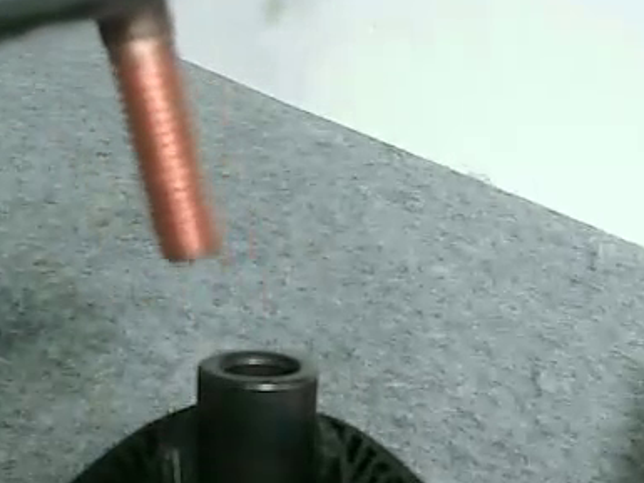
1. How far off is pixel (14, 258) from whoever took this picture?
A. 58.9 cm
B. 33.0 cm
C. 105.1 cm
B
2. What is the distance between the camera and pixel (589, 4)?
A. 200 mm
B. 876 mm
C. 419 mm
C
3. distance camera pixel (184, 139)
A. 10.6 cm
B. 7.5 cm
A
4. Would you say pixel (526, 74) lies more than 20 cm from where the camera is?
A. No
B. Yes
B
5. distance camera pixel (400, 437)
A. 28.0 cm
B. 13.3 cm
A
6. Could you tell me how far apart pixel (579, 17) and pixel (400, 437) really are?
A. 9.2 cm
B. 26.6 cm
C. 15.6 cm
B
